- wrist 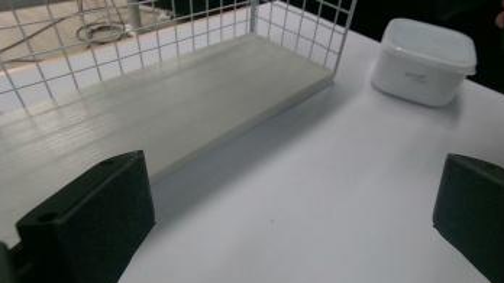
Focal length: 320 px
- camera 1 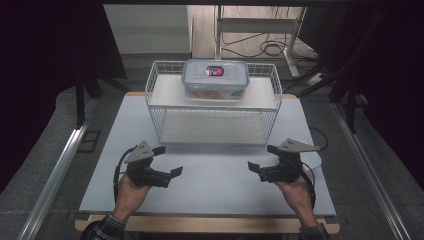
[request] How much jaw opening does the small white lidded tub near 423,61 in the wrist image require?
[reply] 10.9 centimetres
